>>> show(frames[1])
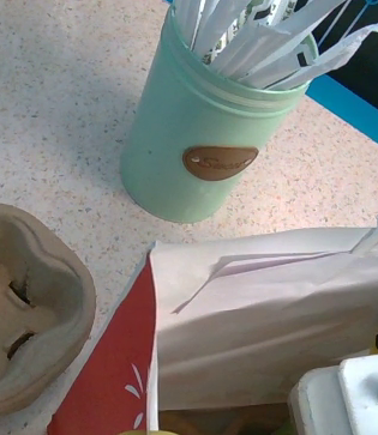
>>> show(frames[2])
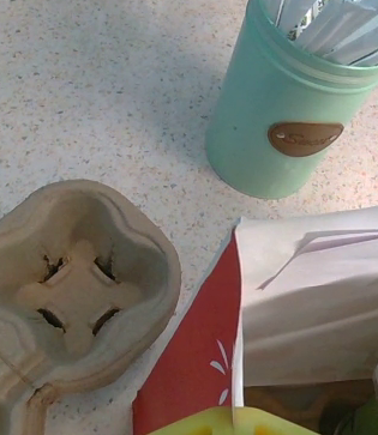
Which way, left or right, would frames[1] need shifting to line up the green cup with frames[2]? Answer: Right
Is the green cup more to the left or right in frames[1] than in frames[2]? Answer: Left
